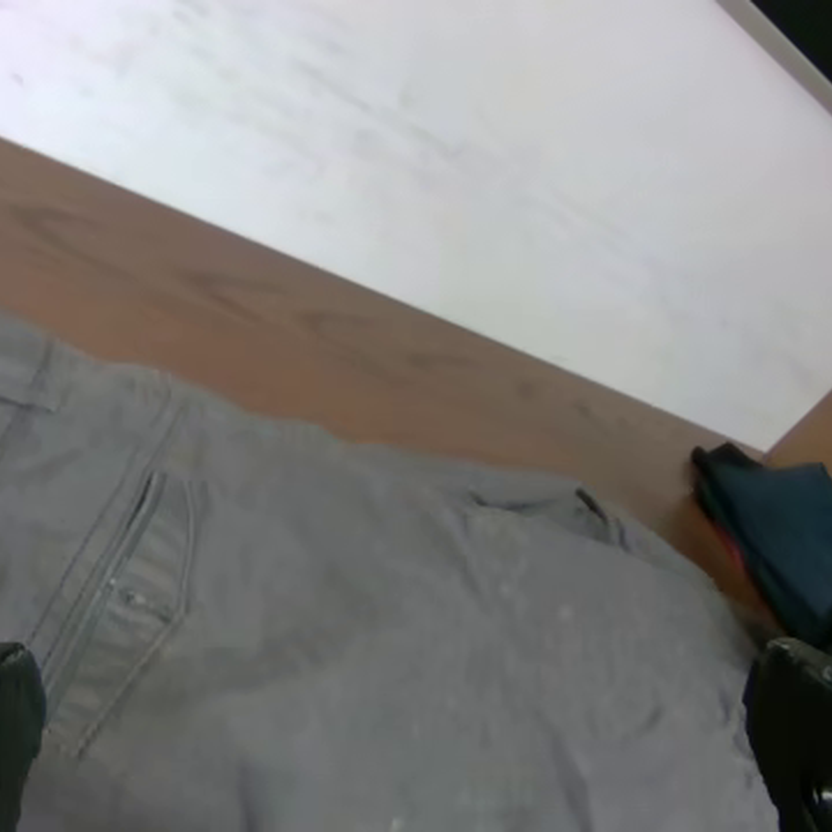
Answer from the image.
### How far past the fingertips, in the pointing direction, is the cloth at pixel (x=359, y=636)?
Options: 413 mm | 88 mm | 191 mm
191 mm

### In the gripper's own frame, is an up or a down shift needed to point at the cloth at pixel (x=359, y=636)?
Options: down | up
down

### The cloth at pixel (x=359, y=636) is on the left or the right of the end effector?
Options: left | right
left

